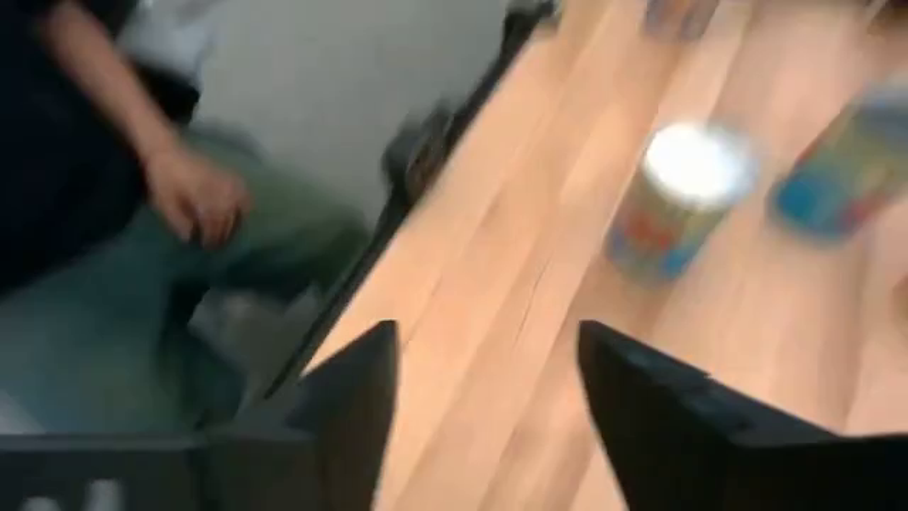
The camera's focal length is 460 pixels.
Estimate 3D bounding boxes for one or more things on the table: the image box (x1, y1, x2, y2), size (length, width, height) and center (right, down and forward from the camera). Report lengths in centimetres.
tin can: [606, 123, 759, 280], [6.6, 6.1, 9.5], [15.1, -3.2, 32.0] cm

